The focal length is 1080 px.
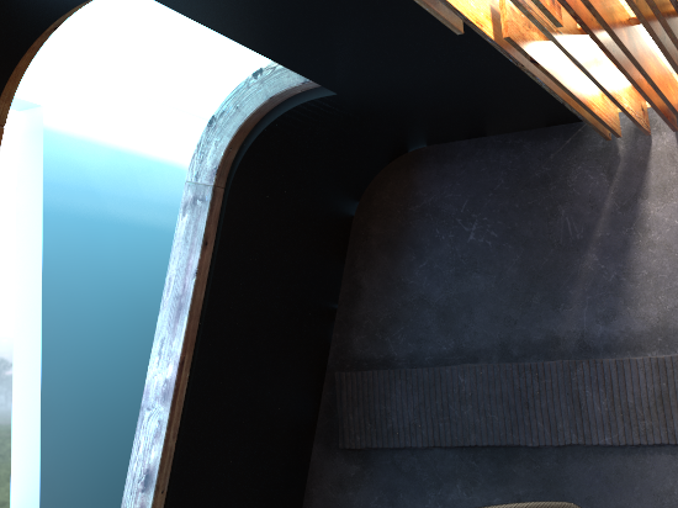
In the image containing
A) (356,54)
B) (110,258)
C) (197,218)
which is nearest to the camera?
(356,54)

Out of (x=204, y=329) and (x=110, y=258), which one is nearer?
(x=204, y=329)

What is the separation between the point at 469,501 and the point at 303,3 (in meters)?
3.48

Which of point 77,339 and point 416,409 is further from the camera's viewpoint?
point 416,409

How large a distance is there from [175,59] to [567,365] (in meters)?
2.81

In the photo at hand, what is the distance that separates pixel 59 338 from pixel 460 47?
285 centimetres

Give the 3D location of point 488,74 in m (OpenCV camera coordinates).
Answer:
(0.71, -0.85, 5.16)

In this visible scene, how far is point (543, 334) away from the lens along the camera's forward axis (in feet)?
20.9

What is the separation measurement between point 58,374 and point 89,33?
1.89m

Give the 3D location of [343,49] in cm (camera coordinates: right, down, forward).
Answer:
(2, -88, 462)

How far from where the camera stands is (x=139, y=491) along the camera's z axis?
17.9 feet

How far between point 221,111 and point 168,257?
75.1 inches

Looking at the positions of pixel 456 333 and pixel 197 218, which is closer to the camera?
pixel 197 218

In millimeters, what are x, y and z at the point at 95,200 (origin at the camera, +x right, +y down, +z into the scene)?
(-1469, -315, 6469)

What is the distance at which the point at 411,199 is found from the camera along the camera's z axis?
6774 millimetres

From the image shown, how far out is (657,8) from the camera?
3.98m

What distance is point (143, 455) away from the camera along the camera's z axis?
547cm

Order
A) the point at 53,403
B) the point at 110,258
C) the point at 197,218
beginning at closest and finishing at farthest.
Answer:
the point at 197,218
the point at 53,403
the point at 110,258

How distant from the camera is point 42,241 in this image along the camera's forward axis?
5994 mm

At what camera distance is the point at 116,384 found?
6.51m

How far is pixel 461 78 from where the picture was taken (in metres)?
5.19

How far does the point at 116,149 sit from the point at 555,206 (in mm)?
2679

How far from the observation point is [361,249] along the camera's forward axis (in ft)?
22.6
